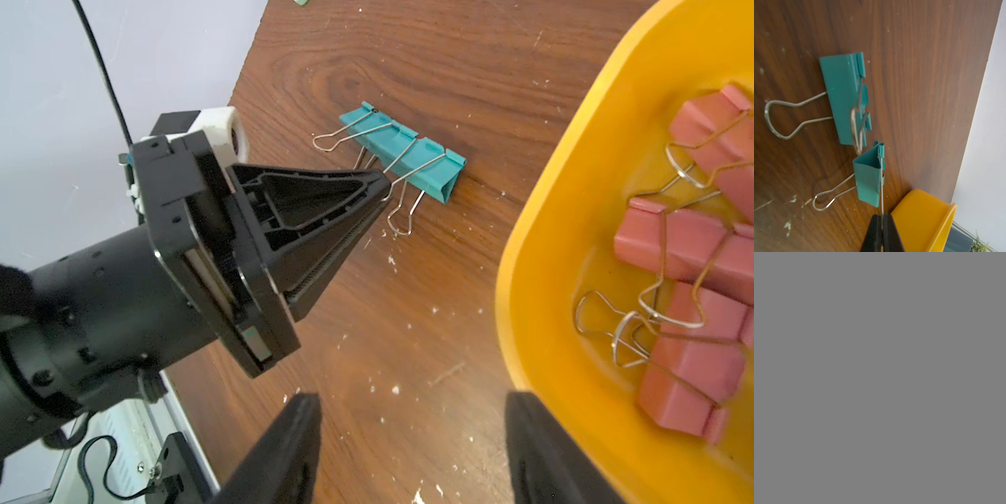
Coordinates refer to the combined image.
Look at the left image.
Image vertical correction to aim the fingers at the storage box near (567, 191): up
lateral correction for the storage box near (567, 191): right
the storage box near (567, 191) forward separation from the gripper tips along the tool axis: 7.2 centimetres
